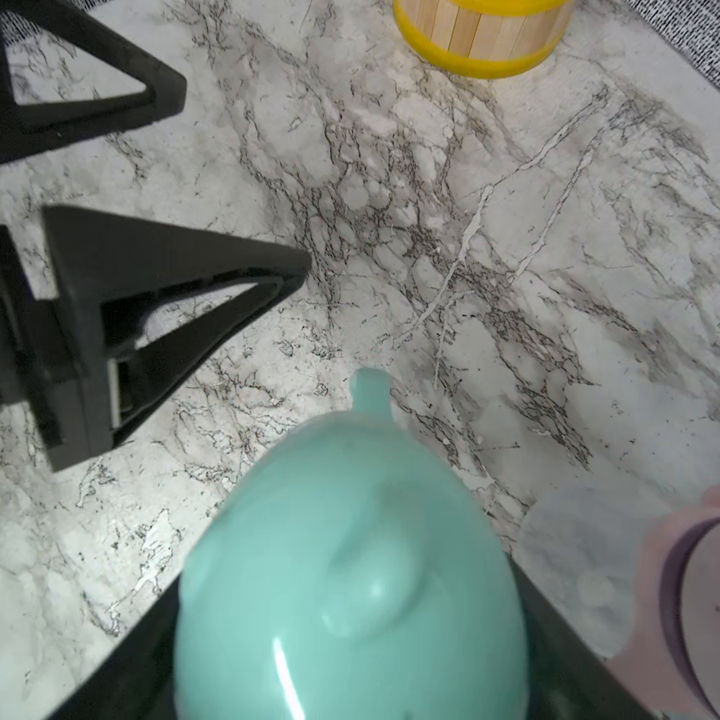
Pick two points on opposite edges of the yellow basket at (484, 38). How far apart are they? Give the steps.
Real size: about 13.5 cm
Opposite edges: (406, 39), (560, 39)
Size in pixels = 560 - 406 = 154 px
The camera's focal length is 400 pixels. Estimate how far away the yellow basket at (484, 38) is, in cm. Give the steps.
Depth = focal length * real size / size in pixels = 400 * 13.5 / 154 = 35.1 cm
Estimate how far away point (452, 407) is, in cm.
28.8
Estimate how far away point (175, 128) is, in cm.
34.3
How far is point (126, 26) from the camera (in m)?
0.372
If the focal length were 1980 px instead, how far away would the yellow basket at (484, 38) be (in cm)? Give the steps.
Depth = focal length * real size / size in pixels = 1980 * 13.5 / 154 = 173.6 cm
